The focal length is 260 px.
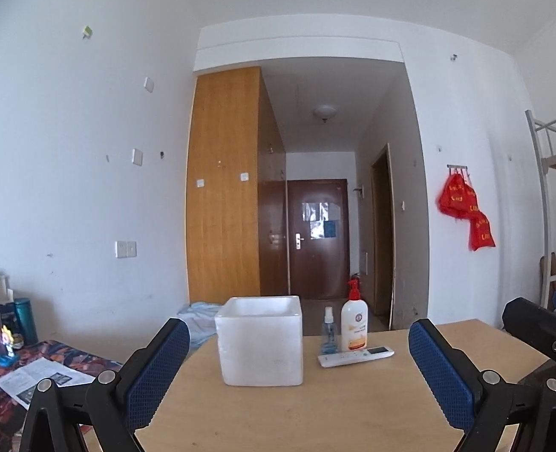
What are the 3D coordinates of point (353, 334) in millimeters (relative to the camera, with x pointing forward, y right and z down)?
(603, 190, 275)

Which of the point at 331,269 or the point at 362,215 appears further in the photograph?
the point at 331,269

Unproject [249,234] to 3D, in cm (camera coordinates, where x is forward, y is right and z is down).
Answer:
(194.1, -21.2, 6.4)

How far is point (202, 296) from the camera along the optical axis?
196.3cm

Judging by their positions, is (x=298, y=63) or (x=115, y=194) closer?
(x=115, y=194)

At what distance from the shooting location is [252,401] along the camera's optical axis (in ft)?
1.370

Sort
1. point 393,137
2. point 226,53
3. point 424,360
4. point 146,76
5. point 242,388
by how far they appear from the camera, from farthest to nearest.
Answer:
point 393,137 > point 226,53 > point 146,76 > point 242,388 > point 424,360

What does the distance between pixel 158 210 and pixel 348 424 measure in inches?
63.85

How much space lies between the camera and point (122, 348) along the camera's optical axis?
3.565 ft

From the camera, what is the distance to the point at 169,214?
174.5cm

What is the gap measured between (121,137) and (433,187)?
206.9cm

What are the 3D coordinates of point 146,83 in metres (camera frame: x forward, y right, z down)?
(1.337, -0.848, -0.913)

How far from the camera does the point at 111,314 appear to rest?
1.059 meters

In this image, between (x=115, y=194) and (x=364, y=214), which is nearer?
(x=115, y=194)

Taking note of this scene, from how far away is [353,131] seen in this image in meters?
3.480

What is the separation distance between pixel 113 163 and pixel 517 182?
3000 mm

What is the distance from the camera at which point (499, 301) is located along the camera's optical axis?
61.31 inches

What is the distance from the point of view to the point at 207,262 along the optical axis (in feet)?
6.457

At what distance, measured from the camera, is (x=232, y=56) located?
1948mm

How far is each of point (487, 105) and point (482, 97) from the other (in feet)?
0.278

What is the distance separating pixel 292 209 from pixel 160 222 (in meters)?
3.029

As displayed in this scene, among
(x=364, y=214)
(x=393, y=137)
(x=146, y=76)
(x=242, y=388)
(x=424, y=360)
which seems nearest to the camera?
(x=424, y=360)

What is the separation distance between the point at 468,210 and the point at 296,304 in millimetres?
1667
